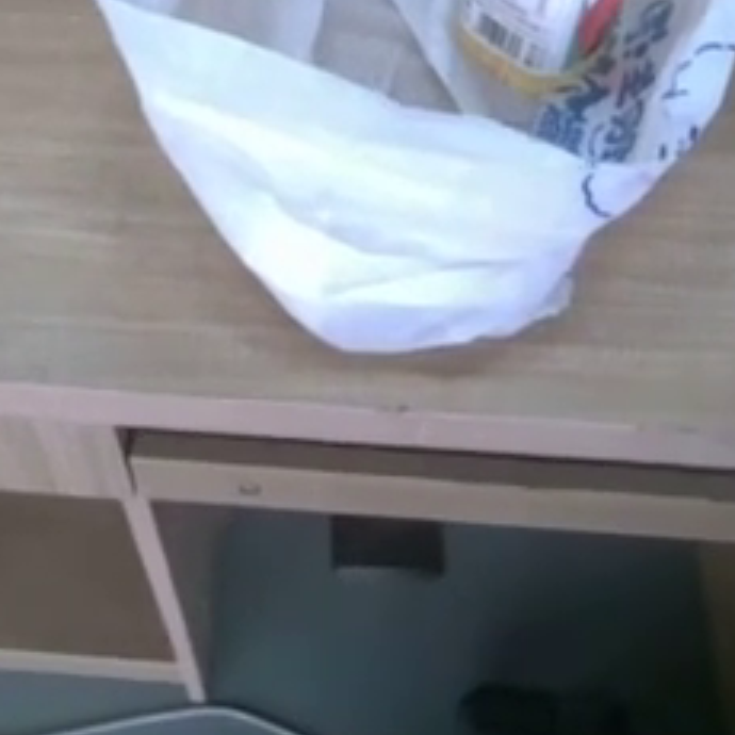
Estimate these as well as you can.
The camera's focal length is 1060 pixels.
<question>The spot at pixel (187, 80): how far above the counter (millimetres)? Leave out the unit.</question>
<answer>82</answer>
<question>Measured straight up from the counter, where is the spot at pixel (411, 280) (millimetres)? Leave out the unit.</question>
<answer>40</answer>
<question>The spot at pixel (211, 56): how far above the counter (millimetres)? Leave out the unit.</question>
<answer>91</answer>
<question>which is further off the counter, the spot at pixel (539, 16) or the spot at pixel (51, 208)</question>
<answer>spot at pixel (539, 16)</answer>
